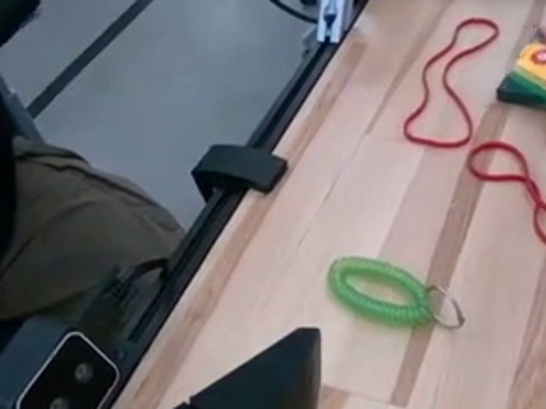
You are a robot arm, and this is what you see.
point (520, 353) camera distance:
271 mm
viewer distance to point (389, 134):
397 mm
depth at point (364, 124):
409 mm
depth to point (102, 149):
1906 mm
